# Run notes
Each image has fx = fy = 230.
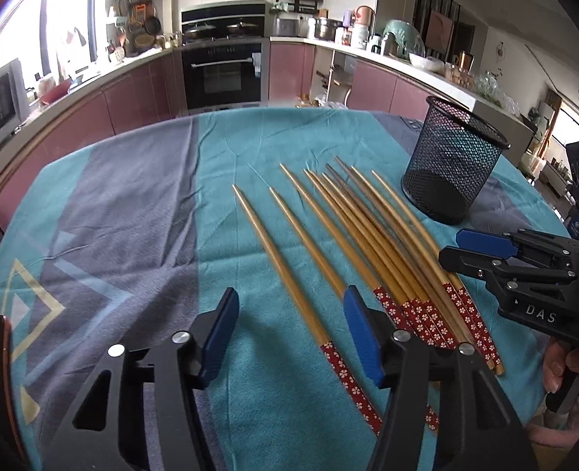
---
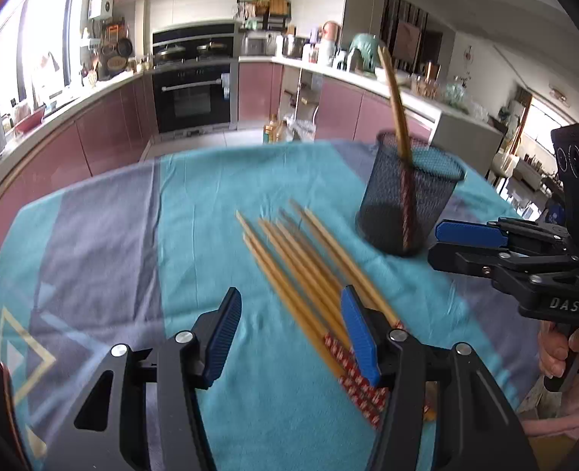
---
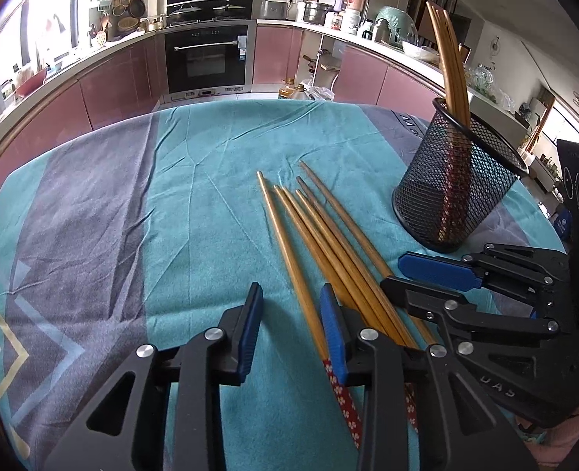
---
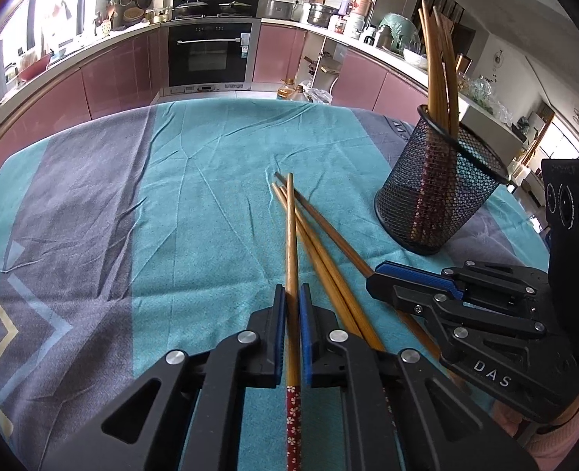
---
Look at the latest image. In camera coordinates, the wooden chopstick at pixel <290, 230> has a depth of 0.150 m.
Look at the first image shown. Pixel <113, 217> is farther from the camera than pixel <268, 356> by 0.052 m.
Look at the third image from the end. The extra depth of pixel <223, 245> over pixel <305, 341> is 0.054 m.
